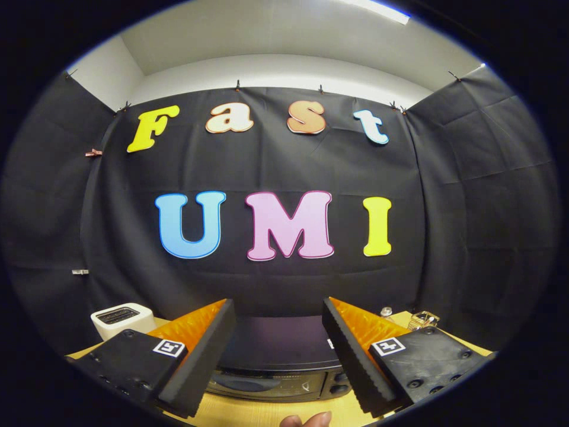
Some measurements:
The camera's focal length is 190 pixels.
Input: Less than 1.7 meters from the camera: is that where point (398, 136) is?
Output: Yes
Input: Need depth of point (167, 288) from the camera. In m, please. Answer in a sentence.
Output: From where the picture was taken, point (167, 288) is about 0.672 meters away.
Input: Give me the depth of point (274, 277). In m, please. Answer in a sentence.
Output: In this image, the depth of point (274, 277) is roughly 0.743 meters.
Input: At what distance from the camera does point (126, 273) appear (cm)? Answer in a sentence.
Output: Relative to the camera, point (126, 273) sits at a depth of 64.5 centimeters.
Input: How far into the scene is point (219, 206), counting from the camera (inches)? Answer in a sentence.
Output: The estimated depth of point (219, 206) from the camera is 30.1 inches.
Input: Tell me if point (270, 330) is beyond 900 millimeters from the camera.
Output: No
